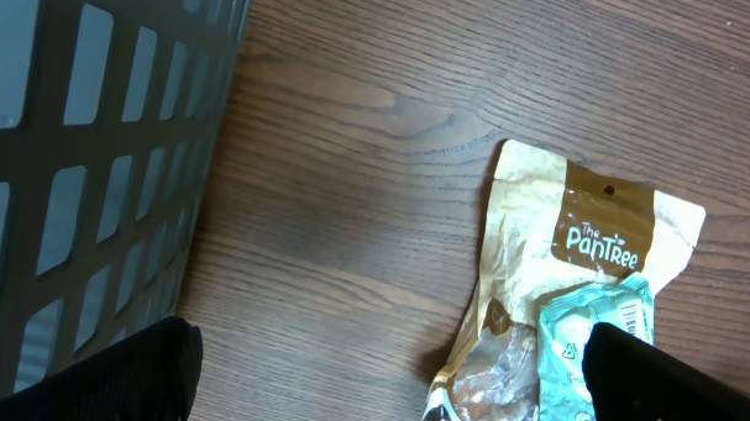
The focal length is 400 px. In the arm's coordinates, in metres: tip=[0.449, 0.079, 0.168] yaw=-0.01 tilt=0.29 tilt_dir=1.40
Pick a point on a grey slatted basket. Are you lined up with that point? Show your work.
Grey slatted basket: at (114, 46)
Spot straight below the gripper: (372, 205)
Offset right in the picture ~ -0.067 m
Offset up in the picture ~ 0.069 m
Picture right, in the arm's axes = (cos(yaw), sin(yaw)) = (cos(-0.01), sin(-0.01)) = (1.000, -0.010)
Picture up, in the arm's axes = (-sin(yaw), cos(yaw)) = (0.010, 1.000)
Move = offset right * picture right + offset up * picture up = -0.067 * (1.000, -0.010) + 0.069 * (0.010, 1.000) = (-0.066, 0.070) m
Goal = tip + move = (0.449, 0.079) + (-0.066, 0.070) = (0.383, 0.149) m
Distance to move = sqrt((-0.066)**2 + 0.070**2) = 0.096 m
Lined up (within 0.02 m)? 0.096 >= 0.02, so no
